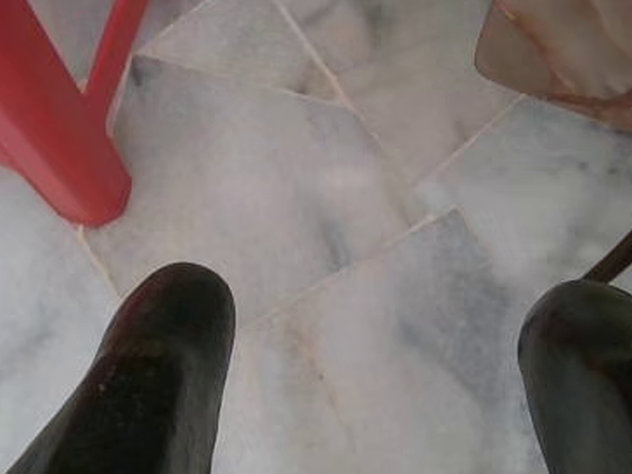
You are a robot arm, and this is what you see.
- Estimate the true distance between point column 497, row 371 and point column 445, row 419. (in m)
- Around 0.070 m
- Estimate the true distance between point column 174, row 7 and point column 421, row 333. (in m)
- Around 0.449 m
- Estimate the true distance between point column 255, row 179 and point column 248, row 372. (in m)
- Around 0.199 m
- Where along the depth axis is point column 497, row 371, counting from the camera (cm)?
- Around 67.2 cm
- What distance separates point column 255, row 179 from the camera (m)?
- Around 0.727 m
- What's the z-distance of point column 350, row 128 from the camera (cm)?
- Around 74.9 cm
